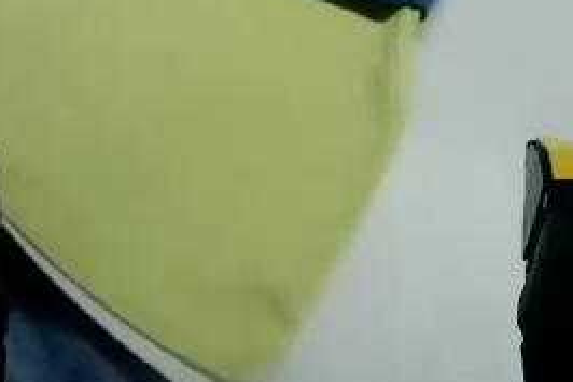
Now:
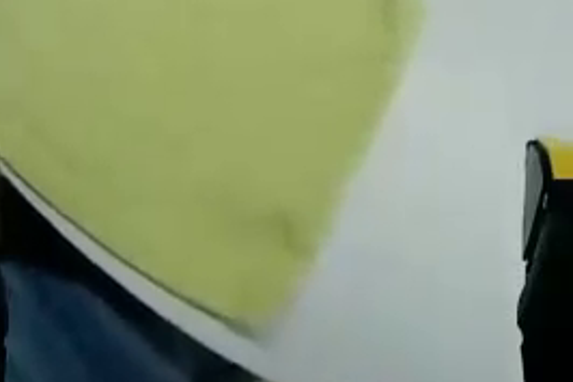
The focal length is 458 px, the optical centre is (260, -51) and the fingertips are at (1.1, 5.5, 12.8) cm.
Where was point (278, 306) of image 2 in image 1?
[267, 369]
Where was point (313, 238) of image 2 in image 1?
[302, 311]
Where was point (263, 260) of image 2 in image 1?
[253, 328]
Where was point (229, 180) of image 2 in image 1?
[223, 256]
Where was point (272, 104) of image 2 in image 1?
[266, 190]
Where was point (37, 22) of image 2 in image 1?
[43, 91]
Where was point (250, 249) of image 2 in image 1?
[240, 317]
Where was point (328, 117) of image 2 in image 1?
[319, 205]
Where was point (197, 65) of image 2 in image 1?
[196, 148]
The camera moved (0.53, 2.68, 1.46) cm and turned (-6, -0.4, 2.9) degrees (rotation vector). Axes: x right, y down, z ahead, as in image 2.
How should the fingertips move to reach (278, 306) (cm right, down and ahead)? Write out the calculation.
Match in image 1: (267, 369)
Lens distortion: too large to triangulate
Estimated depth ≈ 14.4 cm
Right of the camera ≈ 0.7 cm
Down from the camera ≈ 14.4 cm
From the fingertips = (right, down, depth) − fingertips = (0.7, 14.4, 14.4) − (1.1, 5.5, 12.8) = (-0.4, 8.9, 1.6) cm
Between the fingers? no
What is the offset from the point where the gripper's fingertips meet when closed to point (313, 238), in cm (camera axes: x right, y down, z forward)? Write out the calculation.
Match in image 1: (302, 311)
Lens distortion: too large to triangulate
Estimated depth ≈ 16.3 cm
Right of the camera ≈ 2.2 cm
Down from the camera ≈ 12.1 cm
From the fingertips = (right, down, depth) − fingertips = (2.2, 12.1, 16.3) − (1.1, 5.5, 12.8) = (1.1, 6.6, 3.5) cm
Between the fingers? no
